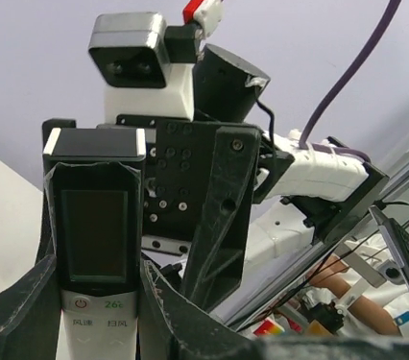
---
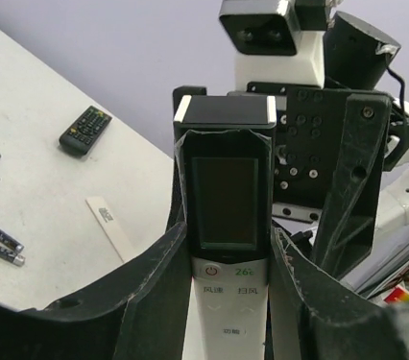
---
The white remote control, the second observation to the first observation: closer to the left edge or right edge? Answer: Left edge.
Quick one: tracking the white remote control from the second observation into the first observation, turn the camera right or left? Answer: Left.
